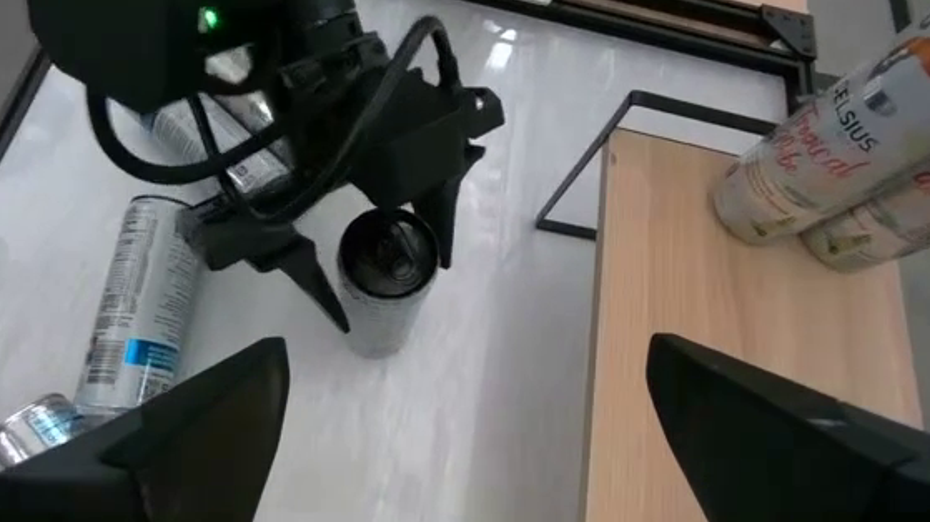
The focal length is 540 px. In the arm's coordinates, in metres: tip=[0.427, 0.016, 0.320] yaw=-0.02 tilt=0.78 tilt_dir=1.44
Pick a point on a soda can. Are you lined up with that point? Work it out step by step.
Soda can: pixel (874, 127)
Where the gripper would land if it went straight down: (388, 474)
Offset right in the picture ≈ 0.196 m
Offset up in the picture ≈ 0.128 m
Picture right, in the arm's axes = (cos(yaw), sin(yaw)) = (cos(-0.02), sin(-0.02)) = (1.000, -0.020)
Picture up, in the arm's axes = (-sin(yaw), cos(yaw)) = (0.020, 1.000)
Move = offset right × picture right + offset up × picture up = 0.196 × (1.000, -0.020) + 0.128 × (0.020, 1.000) = (0.199, 0.124) m
New position = tip + move = (0.427, 0.016) + (0.199, 0.124) = (0.626, 0.140) m
Length of the move = √(0.199² + 0.124²) = 0.234 m
Lined up (within 0.02 m)? 0.234 ≥ 0.02, so no
